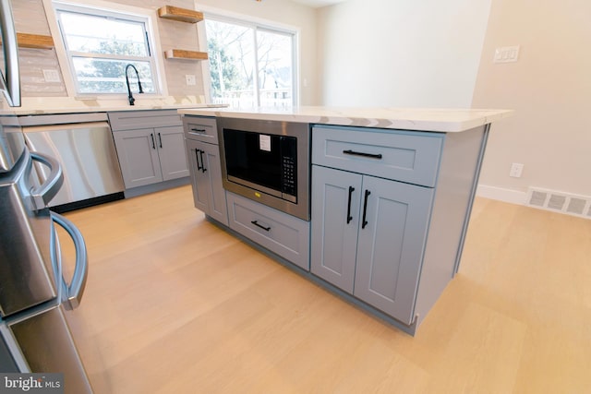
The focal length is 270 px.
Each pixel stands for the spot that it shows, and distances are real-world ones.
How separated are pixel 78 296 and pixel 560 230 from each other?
302 cm

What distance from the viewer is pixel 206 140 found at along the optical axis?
194 cm

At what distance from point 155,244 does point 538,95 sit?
3415 mm

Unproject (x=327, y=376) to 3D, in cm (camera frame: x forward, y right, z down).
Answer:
(106, 12, 69)

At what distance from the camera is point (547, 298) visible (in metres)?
1.45

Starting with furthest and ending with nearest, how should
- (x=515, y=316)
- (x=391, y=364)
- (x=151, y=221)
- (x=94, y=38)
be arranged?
(x=94, y=38) > (x=151, y=221) > (x=515, y=316) > (x=391, y=364)

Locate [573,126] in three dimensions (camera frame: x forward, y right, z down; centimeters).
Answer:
(229, 233, -59)

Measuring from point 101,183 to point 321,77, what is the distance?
3833mm

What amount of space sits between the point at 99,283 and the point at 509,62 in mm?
3645

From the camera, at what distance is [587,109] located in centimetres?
221

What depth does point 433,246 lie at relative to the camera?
1145 millimetres

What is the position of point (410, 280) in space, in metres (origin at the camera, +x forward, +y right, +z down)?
(1.10, 0.46, 0.33)

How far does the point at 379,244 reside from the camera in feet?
3.80

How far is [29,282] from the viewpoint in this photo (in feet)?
1.74

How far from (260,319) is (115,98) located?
2.98 metres

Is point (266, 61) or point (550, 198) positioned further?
point (266, 61)

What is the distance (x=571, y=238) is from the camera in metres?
2.03

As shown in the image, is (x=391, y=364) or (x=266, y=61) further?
(x=266, y=61)

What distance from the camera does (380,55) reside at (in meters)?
3.92

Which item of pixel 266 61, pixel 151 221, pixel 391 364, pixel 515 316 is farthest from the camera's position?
pixel 266 61

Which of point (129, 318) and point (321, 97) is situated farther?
point (321, 97)

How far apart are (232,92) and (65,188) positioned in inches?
96.6

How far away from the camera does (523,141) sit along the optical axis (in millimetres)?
2549
